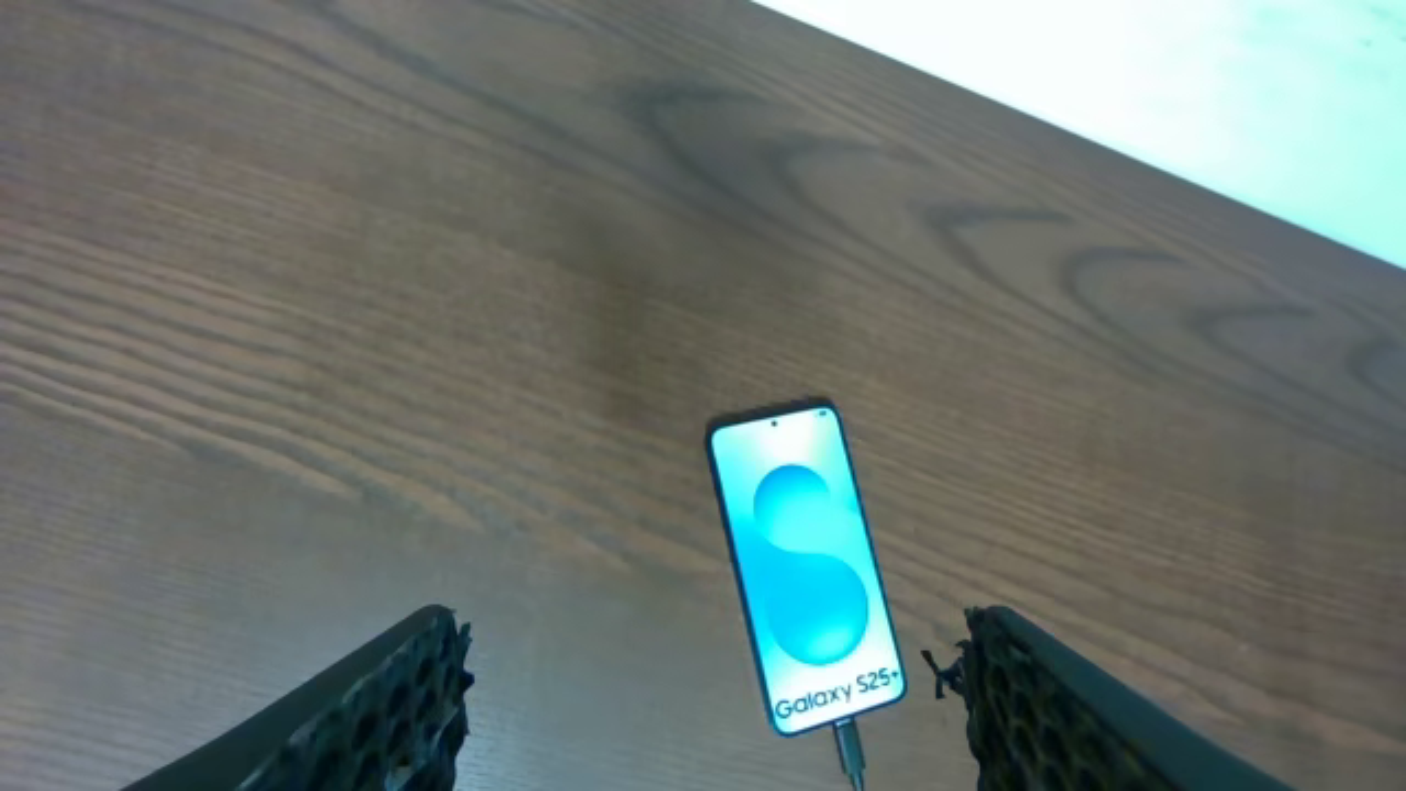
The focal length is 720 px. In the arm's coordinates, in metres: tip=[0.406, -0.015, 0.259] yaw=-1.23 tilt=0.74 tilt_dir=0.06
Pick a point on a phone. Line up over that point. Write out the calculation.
Phone: at (822, 636)
Where the gripper would land: (564, 596)
Offset right in the picture ≈ 0.128 m
Offset up in the picture ≈ -0.018 m
Picture right, in the arm's axes = (cos(yaw), sin(yaw)) = (cos(-1.23), sin(-1.23)) = (0.334, -0.942)
Picture up, in the arm's axes = (-sin(yaw), cos(yaw)) = (0.942, 0.334)
Move = offset right × picture right + offset up × picture up = 0.128 × (0.334, -0.942) + (-0.018) × (0.942, 0.334) = (0.026, -0.127) m
Goal = tip + move = (0.406, -0.015) + (0.026, -0.127) = (0.432, -0.142) m
Length of the move = √(0.026² + (-0.127)²) = 0.130 m
Already lined up (within 0.02 m)? 0.130 ≥ 0.02, so no
